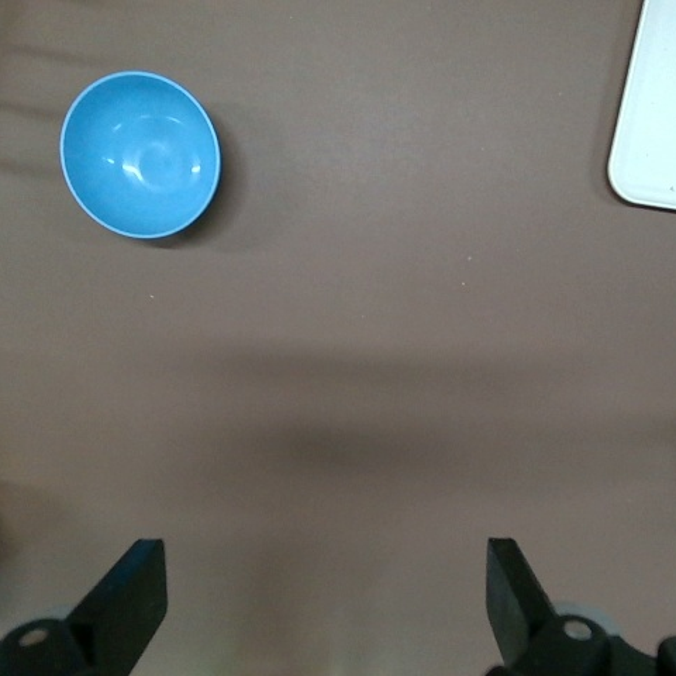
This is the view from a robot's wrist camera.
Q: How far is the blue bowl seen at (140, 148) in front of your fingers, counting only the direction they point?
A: 0.346 m
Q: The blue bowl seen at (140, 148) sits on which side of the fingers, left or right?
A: Left
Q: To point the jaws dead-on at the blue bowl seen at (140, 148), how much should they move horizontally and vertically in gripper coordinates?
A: 0.191 m to the left, 0.210 m up
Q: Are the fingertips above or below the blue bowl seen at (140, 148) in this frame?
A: Below
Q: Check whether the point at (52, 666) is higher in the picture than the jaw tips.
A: No
